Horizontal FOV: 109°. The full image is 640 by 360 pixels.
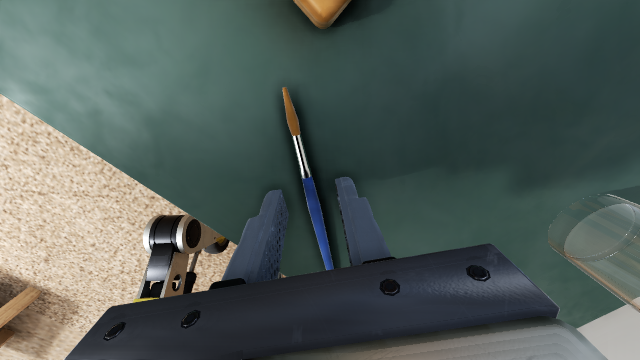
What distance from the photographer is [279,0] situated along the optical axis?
125mm

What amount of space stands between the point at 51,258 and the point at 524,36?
1812 millimetres

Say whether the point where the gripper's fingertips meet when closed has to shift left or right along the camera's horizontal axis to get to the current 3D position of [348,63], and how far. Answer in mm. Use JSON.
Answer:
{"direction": "right", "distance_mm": 23}

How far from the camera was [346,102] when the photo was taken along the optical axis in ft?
0.487

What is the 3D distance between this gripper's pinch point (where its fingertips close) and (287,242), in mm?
62

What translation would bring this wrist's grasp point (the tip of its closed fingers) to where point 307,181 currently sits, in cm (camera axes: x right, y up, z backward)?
(-0.3, 1.0, -0.9)

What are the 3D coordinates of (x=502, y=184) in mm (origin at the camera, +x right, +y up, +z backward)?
(140, -3, -176)

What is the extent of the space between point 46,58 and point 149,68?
57mm

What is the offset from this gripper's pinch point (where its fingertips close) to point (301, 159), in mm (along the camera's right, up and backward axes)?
(-7, 25, -2)

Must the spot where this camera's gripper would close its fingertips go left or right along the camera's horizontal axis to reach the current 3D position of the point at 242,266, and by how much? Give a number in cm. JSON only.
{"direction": "left", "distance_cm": 2.4}

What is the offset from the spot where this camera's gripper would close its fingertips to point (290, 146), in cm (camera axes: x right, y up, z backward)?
(-1.5, 3.4, -0.7)

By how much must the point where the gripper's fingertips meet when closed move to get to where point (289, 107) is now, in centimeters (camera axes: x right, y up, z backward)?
(-1.3, 5.5, 1.2)

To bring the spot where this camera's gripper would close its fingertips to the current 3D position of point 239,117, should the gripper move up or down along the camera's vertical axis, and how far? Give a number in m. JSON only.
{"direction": "up", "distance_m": 0.052}

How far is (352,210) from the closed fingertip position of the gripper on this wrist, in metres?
0.048

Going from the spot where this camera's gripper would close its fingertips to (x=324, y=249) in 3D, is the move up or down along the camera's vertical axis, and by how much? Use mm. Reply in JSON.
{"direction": "down", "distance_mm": 45}

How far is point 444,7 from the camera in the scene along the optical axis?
0.129 metres

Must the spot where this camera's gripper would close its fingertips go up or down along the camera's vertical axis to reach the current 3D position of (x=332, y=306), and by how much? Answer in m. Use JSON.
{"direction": "down", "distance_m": 0.018}

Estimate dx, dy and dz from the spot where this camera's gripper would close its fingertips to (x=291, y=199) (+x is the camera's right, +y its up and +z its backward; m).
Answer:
(-0.016, -0.004, -0.025)

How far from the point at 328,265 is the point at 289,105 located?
5.25 inches

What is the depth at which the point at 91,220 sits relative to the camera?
104.8 centimetres
